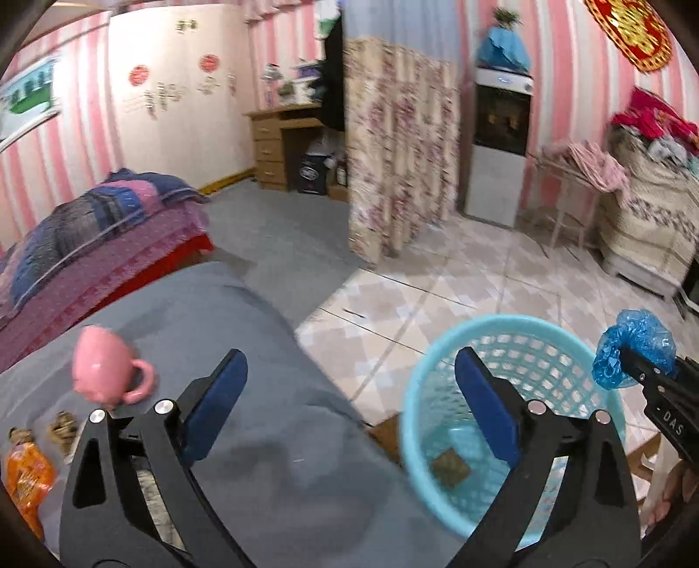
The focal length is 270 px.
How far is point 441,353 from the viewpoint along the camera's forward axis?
25.2 centimetres

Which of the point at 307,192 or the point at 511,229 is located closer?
the point at 511,229

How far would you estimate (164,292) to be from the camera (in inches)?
12.96

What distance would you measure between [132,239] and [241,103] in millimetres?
2244

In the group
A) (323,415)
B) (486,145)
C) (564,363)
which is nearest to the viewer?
(323,415)

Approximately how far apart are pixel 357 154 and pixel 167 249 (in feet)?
2.97

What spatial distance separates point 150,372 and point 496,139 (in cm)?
181.9

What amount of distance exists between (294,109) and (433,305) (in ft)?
5.53

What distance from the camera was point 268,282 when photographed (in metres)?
1.20

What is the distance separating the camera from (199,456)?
0.06 metres

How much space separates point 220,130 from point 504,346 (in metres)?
2.92

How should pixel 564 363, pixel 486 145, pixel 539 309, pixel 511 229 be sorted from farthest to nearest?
pixel 511 229 > pixel 486 145 > pixel 539 309 > pixel 564 363

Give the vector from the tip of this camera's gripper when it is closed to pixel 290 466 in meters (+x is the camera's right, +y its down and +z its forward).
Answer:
(-0.046, 0.112, 0.038)

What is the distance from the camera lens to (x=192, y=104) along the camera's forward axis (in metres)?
1.85

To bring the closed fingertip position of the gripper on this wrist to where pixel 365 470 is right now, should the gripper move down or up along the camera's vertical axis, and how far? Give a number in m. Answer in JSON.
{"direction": "down", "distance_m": 0.114}

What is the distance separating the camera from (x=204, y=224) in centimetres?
110.0

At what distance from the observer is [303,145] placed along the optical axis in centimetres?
206.4

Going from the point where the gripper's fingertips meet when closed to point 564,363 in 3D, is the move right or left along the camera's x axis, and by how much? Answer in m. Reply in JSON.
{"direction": "right", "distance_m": 0.264}

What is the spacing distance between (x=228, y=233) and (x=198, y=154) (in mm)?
1254

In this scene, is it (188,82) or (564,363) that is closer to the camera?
(564,363)

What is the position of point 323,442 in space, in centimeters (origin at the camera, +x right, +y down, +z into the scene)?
(-2.1, 13.3, 18.8)

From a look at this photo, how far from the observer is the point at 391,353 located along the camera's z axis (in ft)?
2.81

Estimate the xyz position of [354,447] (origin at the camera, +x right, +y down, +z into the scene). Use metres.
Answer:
(0.004, 0.139, 0.190)

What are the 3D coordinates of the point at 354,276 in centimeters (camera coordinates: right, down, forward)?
(2.2, -0.6, 119.8)

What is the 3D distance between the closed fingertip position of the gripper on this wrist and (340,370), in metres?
0.73

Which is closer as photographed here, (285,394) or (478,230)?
(285,394)

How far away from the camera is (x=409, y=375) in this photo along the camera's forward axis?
2.576ft
